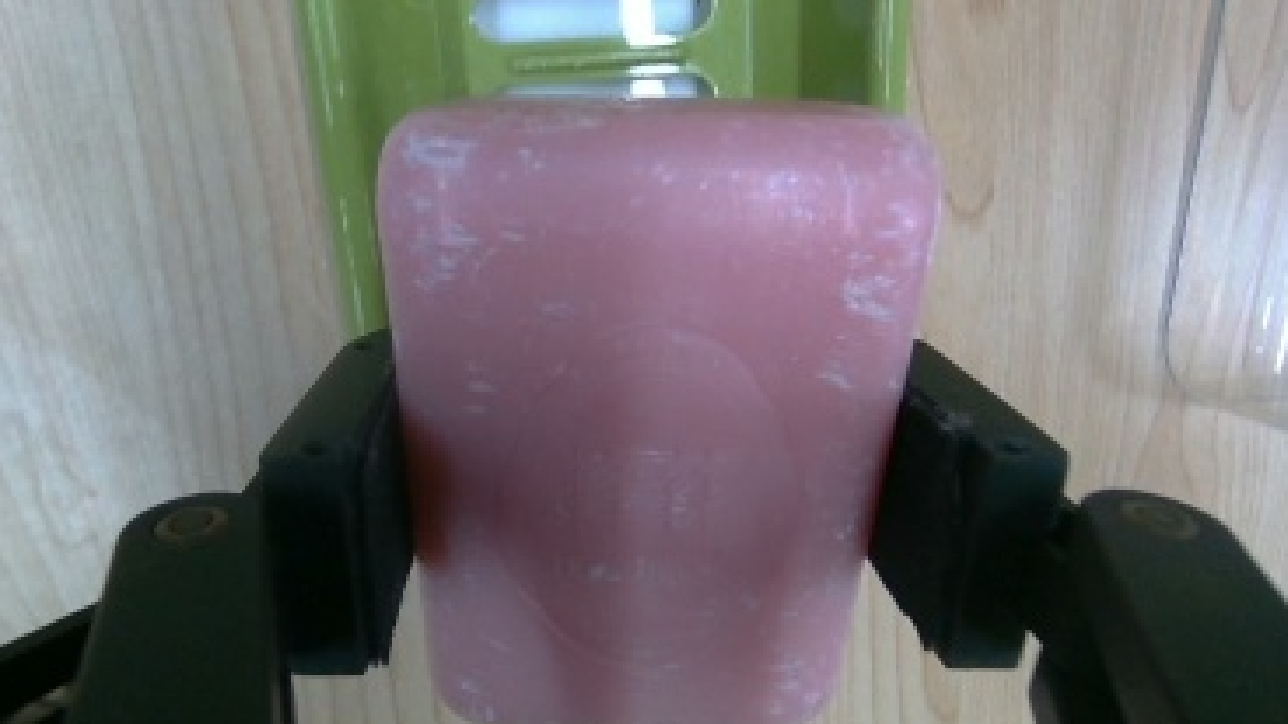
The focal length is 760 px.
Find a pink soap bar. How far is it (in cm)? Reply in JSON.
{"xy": [656, 257], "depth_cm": 6.0}
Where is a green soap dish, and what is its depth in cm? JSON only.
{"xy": [635, 15], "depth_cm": 13.4}
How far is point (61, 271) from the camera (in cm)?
14.5
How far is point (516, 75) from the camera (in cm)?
13.6
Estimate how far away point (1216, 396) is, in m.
0.18
